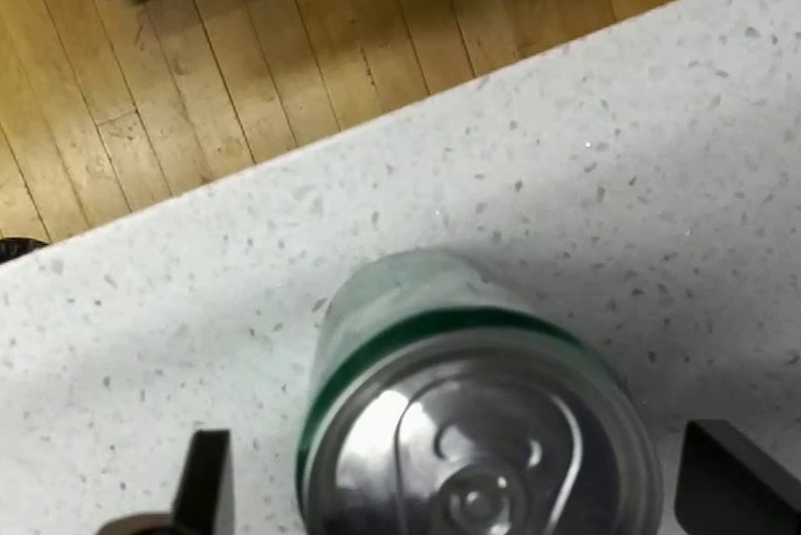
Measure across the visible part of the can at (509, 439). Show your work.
True size ≈ 5.5 cm
Edge pixels: (296, 465), (642, 424)
Size in the image = √((642 − 296)² + (465 − 424)²) = 348 px
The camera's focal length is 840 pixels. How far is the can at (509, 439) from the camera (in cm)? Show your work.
Distance = focal length × true size / size in the image = 840 × 5.5 / 348 = 13.3 cm
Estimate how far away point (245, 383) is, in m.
0.232
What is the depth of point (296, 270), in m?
0.225
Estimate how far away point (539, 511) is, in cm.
13.3
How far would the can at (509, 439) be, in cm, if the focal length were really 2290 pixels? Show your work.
Distance = focal length × true size / size in the image = 2290 × 5.5 / 348 = 36.2 cm
